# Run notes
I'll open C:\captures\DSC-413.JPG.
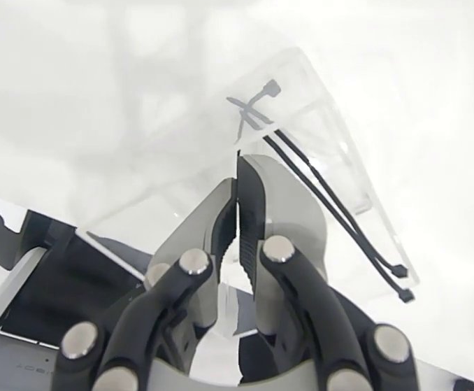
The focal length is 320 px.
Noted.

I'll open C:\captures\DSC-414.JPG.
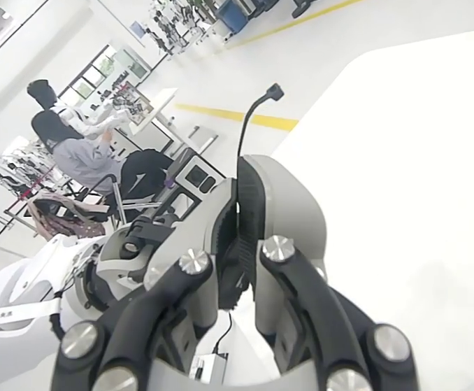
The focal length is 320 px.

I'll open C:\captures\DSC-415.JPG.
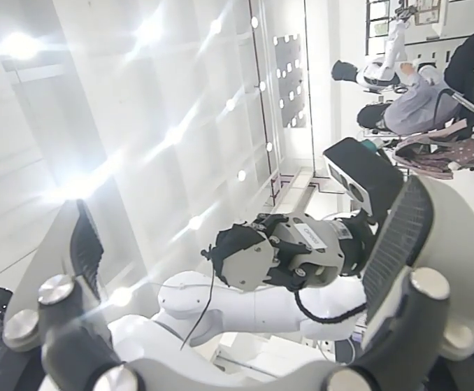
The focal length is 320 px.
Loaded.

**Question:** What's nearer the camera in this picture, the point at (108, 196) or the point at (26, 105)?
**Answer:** the point at (26, 105)

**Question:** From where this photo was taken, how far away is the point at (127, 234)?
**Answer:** 5365 millimetres

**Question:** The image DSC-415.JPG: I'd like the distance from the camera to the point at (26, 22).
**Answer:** 4442 millimetres

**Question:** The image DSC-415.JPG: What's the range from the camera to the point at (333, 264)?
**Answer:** 297 millimetres

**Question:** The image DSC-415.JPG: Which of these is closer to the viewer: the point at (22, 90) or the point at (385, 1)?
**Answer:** the point at (22, 90)

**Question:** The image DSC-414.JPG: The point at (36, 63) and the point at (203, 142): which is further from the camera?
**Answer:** the point at (36, 63)

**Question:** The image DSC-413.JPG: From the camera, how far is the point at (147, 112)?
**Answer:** 125 millimetres

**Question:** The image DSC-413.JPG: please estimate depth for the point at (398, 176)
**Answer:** 147 millimetres

